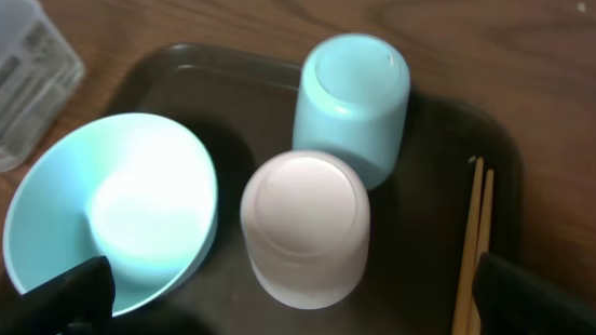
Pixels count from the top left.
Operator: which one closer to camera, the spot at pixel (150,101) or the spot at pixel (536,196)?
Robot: the spot at pixel (536,196)
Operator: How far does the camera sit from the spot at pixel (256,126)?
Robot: about 26.8 centimeters
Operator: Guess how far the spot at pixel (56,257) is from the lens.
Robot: about 21.1 centimeters
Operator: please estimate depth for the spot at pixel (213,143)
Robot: about 26.3 centimeters
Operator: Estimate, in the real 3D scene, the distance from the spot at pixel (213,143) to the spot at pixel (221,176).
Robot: about 2.9 centimeters
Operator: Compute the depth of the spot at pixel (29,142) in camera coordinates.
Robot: about 26.0 centimeters
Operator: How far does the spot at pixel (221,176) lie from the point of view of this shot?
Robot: about 25.1 centimeters
